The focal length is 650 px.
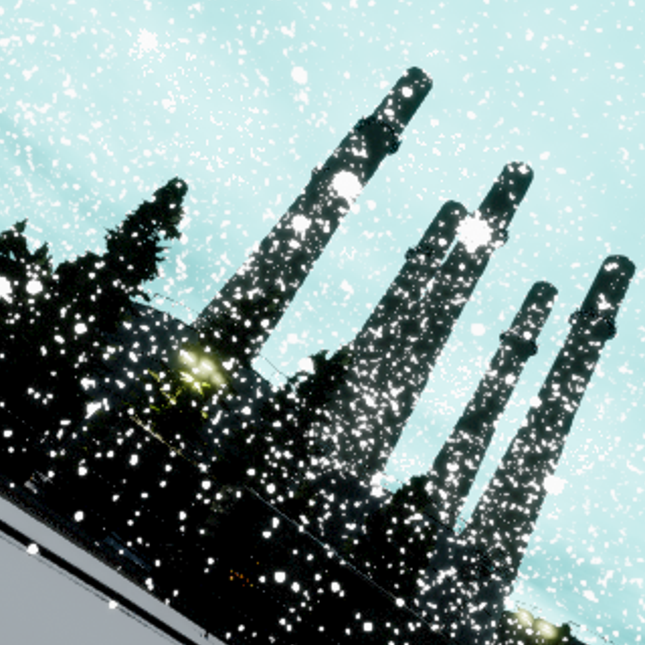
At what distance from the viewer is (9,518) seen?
49.7ft

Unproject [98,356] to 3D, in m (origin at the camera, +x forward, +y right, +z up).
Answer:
(37.43, -13.30, -2.00)

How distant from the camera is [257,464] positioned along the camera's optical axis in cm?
3514

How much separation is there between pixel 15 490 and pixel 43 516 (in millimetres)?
1505

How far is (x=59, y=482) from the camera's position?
86.2 feet

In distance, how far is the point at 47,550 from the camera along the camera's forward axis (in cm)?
1473

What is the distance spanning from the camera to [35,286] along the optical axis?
7.94 m

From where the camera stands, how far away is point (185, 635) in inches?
664

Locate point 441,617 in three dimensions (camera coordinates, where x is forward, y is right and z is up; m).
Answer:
(46.12, 8.12, -20.50)

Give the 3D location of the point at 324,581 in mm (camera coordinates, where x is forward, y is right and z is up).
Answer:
(42028, -25, -16566)

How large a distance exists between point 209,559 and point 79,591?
8873 mm

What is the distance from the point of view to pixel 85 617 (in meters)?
11.5

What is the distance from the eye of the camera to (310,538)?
26.2 metres

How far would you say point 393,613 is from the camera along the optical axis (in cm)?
2720
